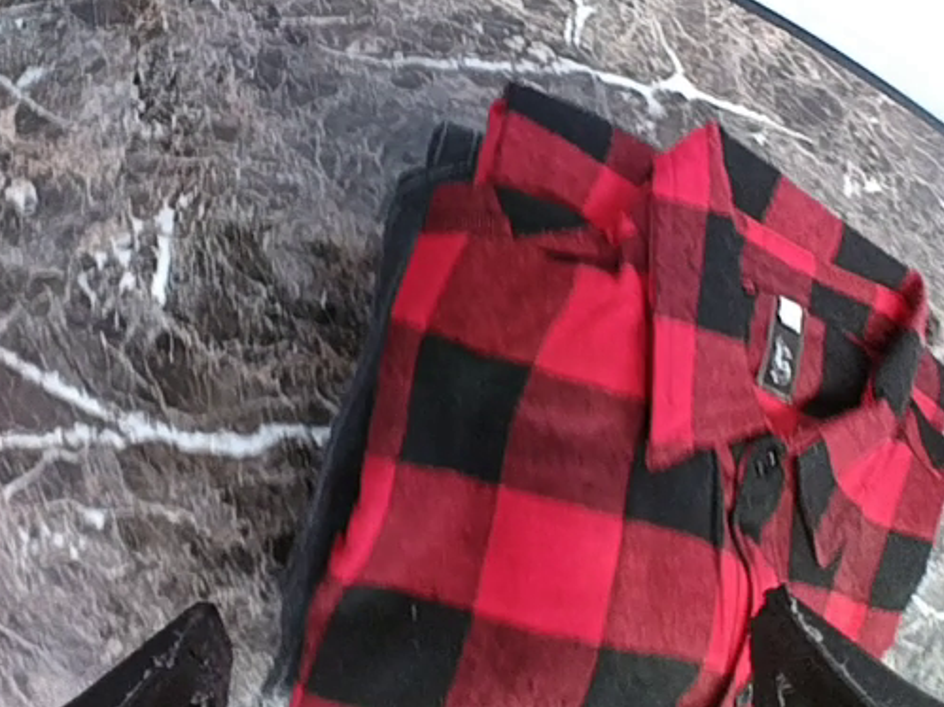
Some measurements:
Q1. If you covered the half of the photo that doesn't show the white tag near x=789, y=312, which half would stay visible, right or left?
Options: right | left
A1. right

Q2. Because of the white tag near x=789, y=312, which side of the frame is the risky lane, left or right?
Options: left | right
A2. right

